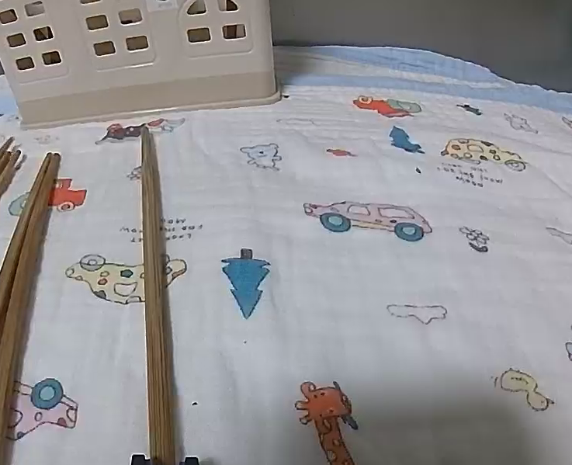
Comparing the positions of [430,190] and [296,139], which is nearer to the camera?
[430,190]

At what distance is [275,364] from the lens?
0.488 ft

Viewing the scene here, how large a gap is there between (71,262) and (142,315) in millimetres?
50

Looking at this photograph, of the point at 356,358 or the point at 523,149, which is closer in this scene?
the point at 356,358

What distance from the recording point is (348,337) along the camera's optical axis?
15.9cm

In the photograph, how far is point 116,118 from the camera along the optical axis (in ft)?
1.028

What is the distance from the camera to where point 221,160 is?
0.839 feet

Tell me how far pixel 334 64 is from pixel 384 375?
30.3cm

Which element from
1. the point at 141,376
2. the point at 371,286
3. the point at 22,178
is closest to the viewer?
the point at 141,376

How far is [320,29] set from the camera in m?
0.407

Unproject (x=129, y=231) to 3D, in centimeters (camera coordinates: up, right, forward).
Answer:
(0.1, -6.9, 20.6)

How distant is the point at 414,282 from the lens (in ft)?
0.598

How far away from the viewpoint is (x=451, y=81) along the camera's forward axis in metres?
0.381

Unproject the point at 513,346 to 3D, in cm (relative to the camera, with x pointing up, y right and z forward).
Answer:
(-3.5, 8.5, 15.8)

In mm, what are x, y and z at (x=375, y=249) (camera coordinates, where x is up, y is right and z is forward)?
(-6, 37, 197)

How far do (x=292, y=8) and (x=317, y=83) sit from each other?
0.309ft

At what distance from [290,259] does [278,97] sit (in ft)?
0.571

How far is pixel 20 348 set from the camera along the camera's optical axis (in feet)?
0.497

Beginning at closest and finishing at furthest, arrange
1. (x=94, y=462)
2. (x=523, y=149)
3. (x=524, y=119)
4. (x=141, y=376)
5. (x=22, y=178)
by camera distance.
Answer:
(x=94, y=462) < (x=141, y=376) < (x=22, y=178) < (x=523, y=149) < (x=524, y=119)

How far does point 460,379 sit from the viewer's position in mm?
146

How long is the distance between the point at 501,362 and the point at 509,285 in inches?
1.68

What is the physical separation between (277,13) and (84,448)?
384 millimetres

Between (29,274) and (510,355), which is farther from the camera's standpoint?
(29,274)
